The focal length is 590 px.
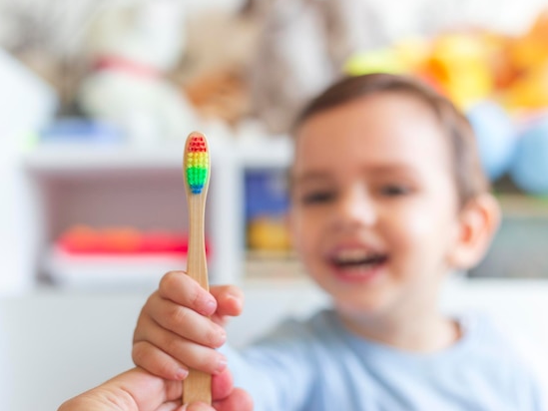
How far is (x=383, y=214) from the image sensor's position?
0.49 meters

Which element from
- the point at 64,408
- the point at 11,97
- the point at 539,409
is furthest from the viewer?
the point at 11,97

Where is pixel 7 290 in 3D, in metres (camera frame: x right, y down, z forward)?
(-0.40, 0.13, 0.88)

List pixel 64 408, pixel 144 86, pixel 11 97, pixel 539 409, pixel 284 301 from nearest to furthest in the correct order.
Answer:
pixel 64 408, pixel 539 409, pixel 284 301, pixel 11 97, pixel 144 86

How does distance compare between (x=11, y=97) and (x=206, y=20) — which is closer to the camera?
(x=11, y=97)

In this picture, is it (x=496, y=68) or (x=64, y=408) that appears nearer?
(x=64, y=408)

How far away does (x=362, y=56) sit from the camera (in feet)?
3.24

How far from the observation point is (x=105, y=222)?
3.87ft

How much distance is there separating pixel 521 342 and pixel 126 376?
1.58 ft

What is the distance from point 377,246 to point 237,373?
6.7 inches

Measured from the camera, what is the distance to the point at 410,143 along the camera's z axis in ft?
1.65

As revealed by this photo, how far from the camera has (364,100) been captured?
1.69ft

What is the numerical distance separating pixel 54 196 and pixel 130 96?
258mm

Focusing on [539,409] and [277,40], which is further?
[277,40]

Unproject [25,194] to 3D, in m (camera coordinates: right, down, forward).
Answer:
(-0.41, -0.02, 0.98)

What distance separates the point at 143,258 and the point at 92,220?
0.32 metres

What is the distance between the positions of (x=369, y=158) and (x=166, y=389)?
0.28m

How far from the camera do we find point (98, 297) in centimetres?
76

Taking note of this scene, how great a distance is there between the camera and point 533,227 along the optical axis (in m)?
0.95

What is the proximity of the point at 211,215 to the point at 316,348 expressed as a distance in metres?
0.40

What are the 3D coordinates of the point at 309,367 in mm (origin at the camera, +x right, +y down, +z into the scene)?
(32, 143, 522)

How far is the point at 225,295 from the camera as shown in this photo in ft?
0.91

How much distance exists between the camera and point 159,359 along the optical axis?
10.6 inches
